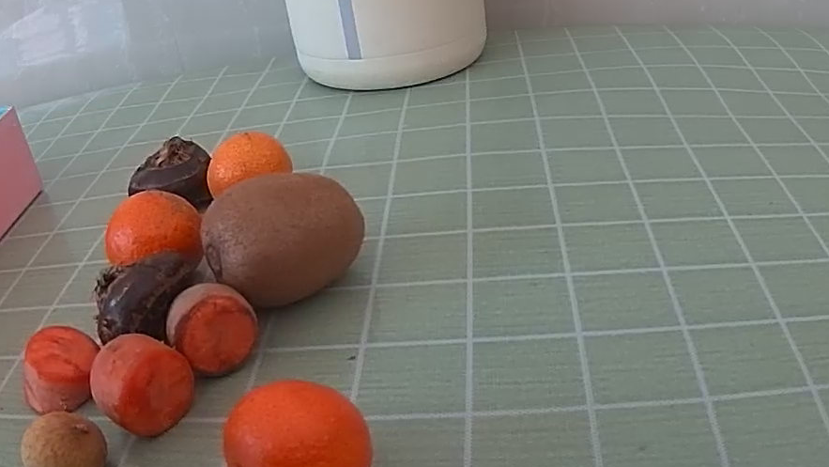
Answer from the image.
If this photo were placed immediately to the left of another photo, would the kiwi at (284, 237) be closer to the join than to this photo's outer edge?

no

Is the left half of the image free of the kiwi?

no

